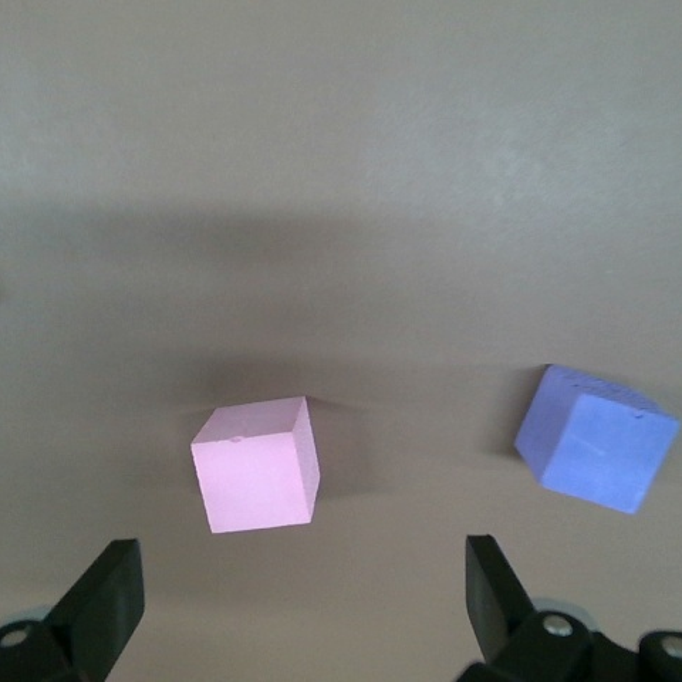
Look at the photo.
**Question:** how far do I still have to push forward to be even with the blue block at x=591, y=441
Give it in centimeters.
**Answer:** Around 13.2 centimeters to go.

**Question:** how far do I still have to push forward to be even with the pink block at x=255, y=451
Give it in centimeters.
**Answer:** Around 14.9 centimeters to go.

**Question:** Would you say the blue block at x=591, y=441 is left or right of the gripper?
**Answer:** I'm going with right.

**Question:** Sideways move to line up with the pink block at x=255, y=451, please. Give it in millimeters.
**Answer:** It comes to 37 millimeters left.

